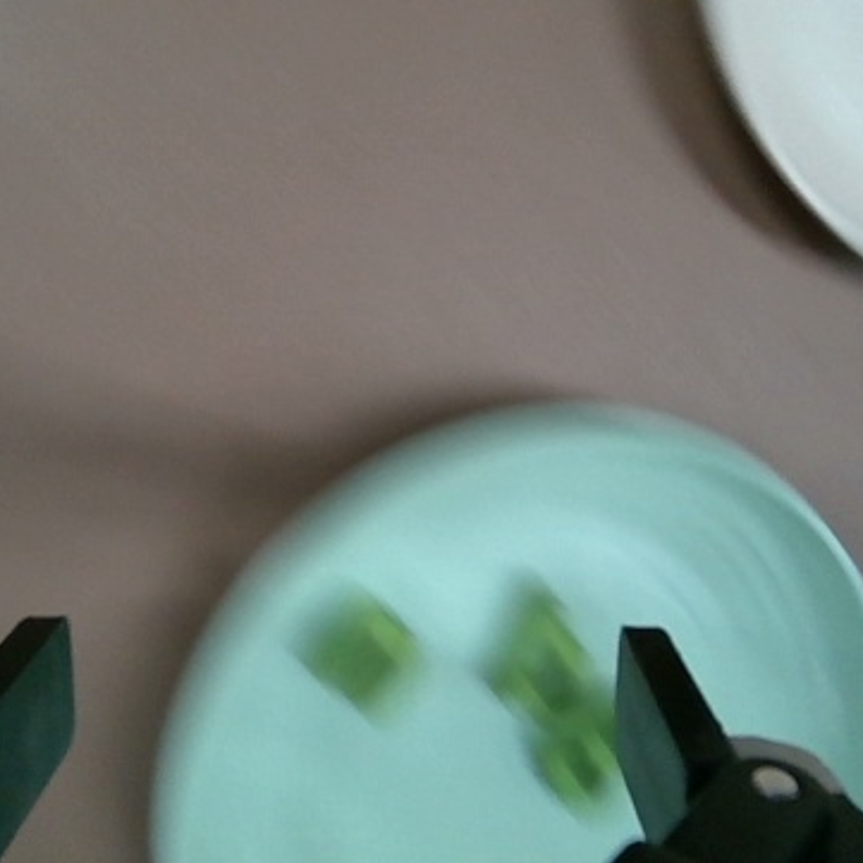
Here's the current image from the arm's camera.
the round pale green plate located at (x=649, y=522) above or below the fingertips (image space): Above
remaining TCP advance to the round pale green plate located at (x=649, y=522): 88 mm
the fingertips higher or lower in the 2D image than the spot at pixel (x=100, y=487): Lower
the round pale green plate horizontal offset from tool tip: Right: 77 mm
